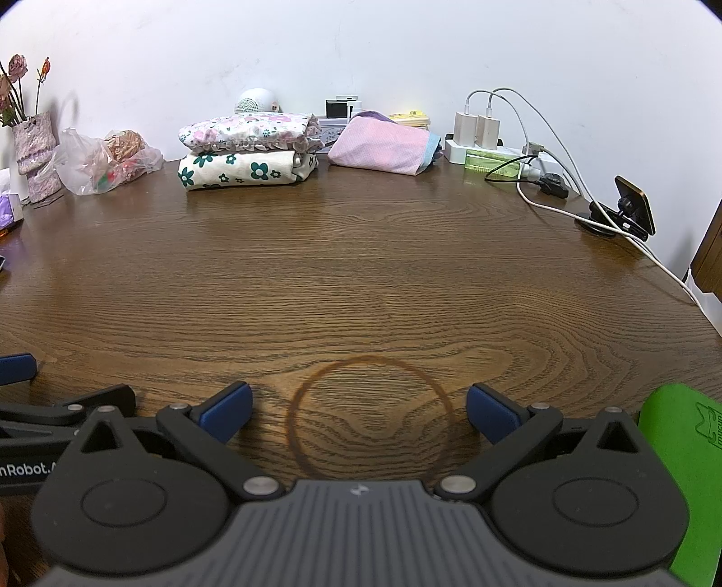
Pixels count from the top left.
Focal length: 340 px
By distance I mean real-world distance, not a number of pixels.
Tell me how far it is between the point at (413, 31) and the point at (131, 93).
Answer:
74.9 cm
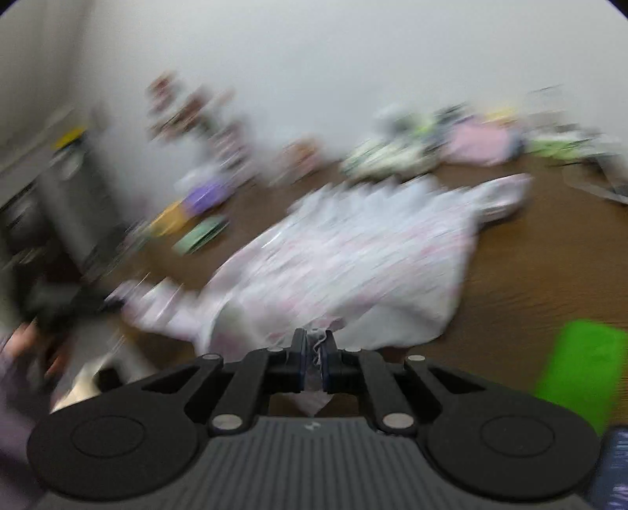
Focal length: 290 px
Tell me how far it is between the point at (455, 435) and the point at (406, 376).
Answer:
3.3 cm
